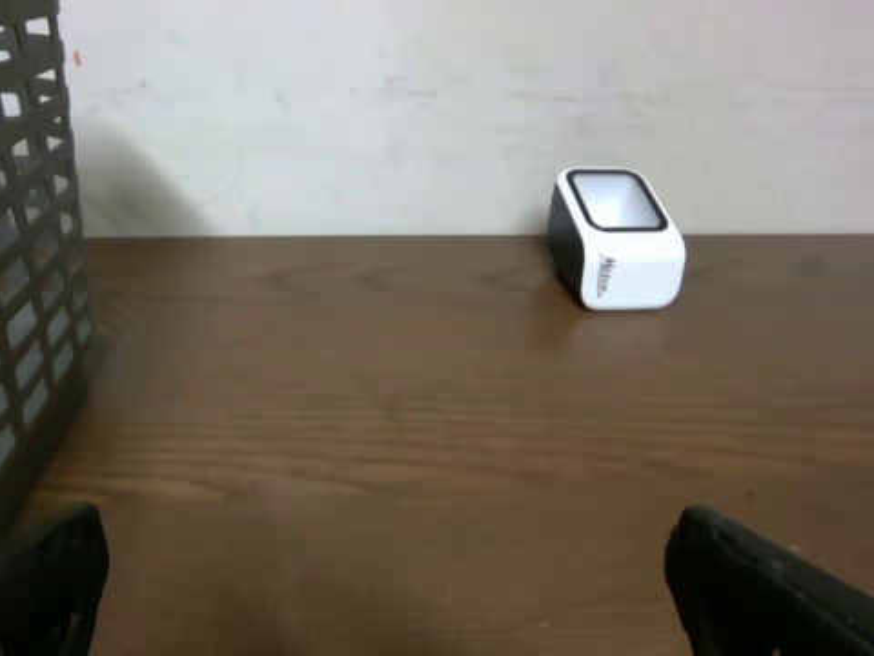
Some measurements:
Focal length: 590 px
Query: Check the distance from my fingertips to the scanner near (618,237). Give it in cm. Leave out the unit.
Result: 43.5
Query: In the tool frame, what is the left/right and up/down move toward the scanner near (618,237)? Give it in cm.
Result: 18.8 to the right, 7.0 down
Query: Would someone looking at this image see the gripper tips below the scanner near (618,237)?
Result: yes
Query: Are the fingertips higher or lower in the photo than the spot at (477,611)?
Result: higher
